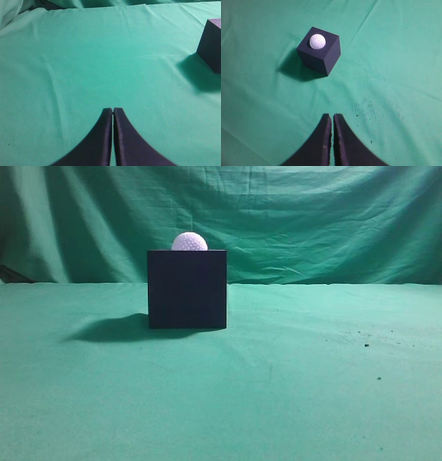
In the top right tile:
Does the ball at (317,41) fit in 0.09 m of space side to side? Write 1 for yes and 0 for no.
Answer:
1
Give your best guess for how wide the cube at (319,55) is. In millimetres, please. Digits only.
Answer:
109
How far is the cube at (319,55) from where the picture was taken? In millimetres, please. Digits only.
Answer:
399
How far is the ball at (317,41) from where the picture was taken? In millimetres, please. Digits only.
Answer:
406
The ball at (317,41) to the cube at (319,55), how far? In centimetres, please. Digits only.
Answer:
3.5
